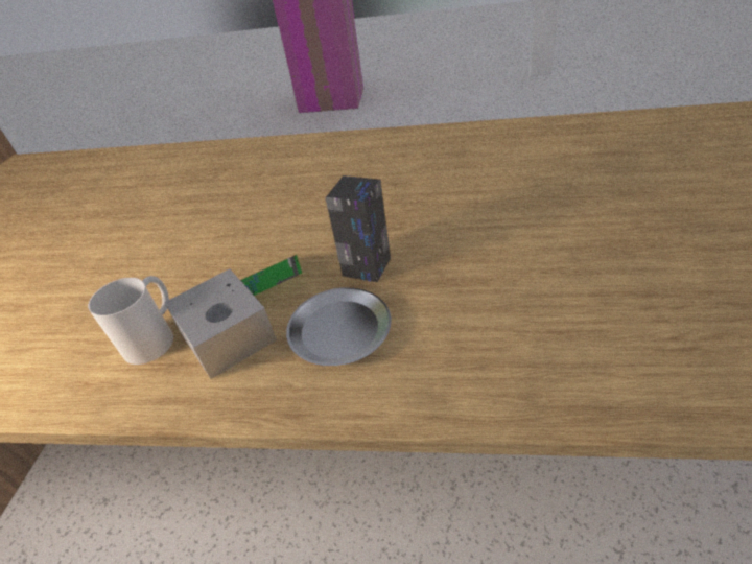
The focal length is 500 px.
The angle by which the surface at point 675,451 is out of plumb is 1°.
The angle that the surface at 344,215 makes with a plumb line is 0°.
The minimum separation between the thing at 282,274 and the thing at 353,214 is 7 centimetres.
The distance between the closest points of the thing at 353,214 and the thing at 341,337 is 3 centimetres.
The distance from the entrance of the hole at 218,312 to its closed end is 2 centimetres.
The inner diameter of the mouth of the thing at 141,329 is 8 centimetres.
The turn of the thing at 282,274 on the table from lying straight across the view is 31°.
